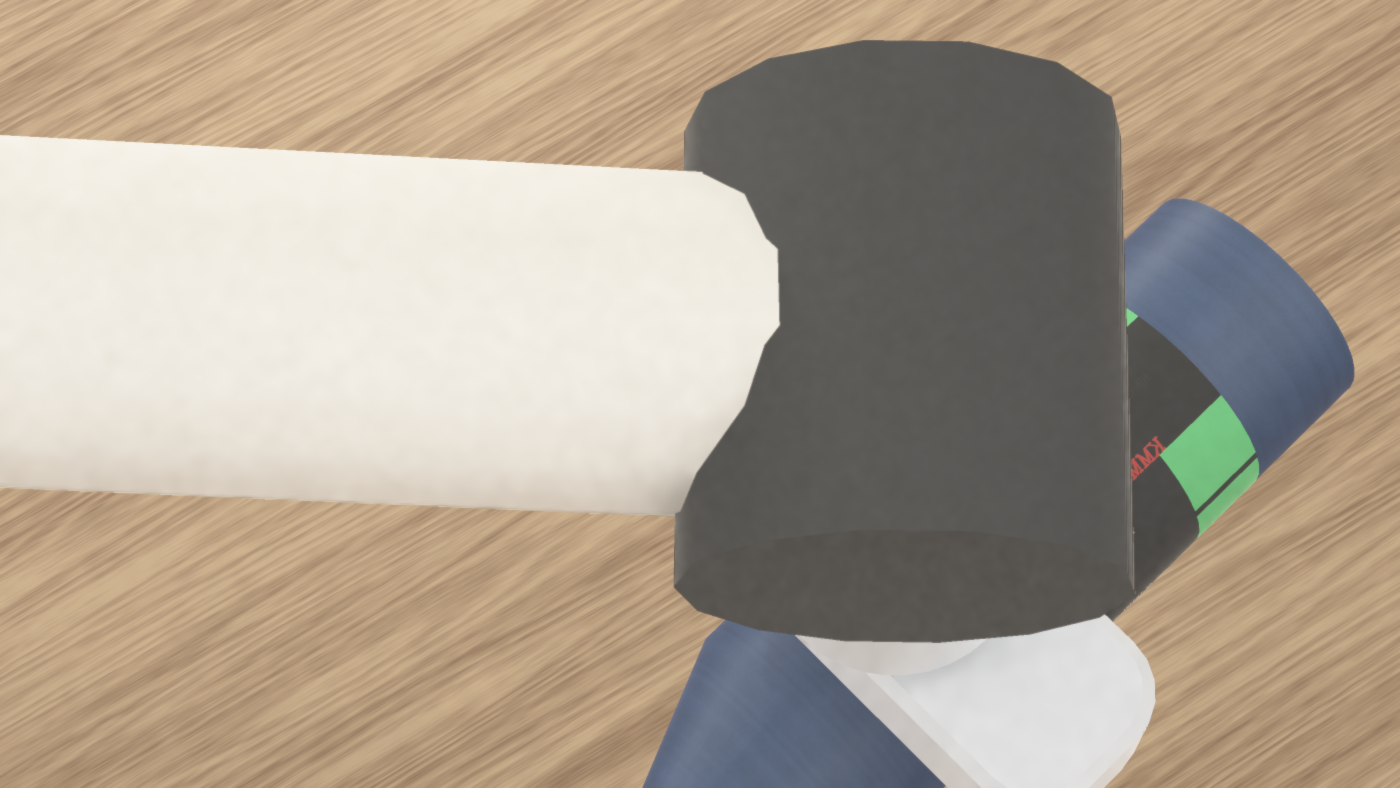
(1) Point column 1130, row 216 to point column 275, row 380, how far?
(A) 391 mm (B) 733 mm (C) 208 mm (D) 111 mm
Solution: B
(2) Is point column 275, row 268 less than 200 mm out from the lens?
(A) Yes (B) No
Solution: B
(3) Of point column 51, row 221 and point column 433, row 700, which is a longer way from the camera?
(A) point column 433, row 700 (B) point column 51, row 221
Solution: A
(4) I need to know which of point column 1130, row 216 and point column 1081, row 132 is farther from the camera.
(A) point column 1130, row 216 (B) point column 1081, row 132
Solution: A
(5) is point column 625, row 440 further away than 1000 mm from cam
(A) No (B) Yes
Solution: A
(6) How far off is point column 275, row 380 from whoever took this picture?
(A) 232 mm (B) 111 mm (C) 53 mm (D) 485 mm
Solution: D
(7) How far apart are point column 51, row 221 and point column 625, row 440 in real space, point to point?
(A) 110 mm (B) 155 mm
Solution: A
(8) I'm wondering how far point column 275, row 268 is from point column 433, row 700.
(A) 633 mm (B) 348 mm
Solution: A
